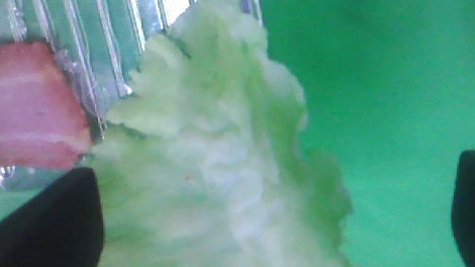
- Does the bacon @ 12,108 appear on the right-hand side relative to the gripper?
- no
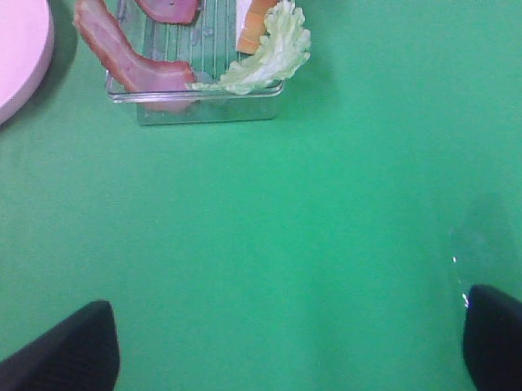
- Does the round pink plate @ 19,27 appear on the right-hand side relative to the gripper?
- no
